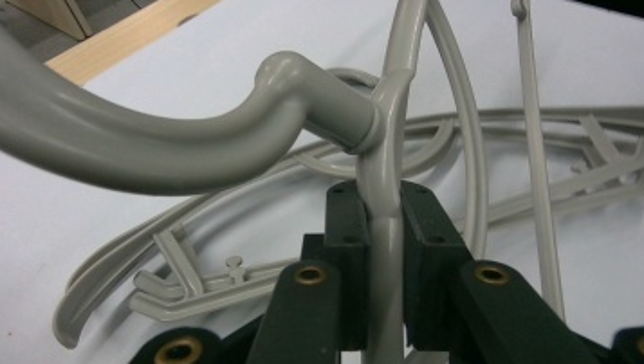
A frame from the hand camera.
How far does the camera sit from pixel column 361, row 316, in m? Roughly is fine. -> About 0.08 metres from the camera.
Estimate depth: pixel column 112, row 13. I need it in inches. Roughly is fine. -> The depth is 64 inches.
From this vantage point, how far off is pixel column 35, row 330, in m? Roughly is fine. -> About 0.24 metres from the camera.
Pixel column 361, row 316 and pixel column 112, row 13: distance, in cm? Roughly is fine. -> ~189 centimetres
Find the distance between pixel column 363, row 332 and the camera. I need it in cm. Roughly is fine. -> Close to 8 centimetres.
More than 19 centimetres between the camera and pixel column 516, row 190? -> yes
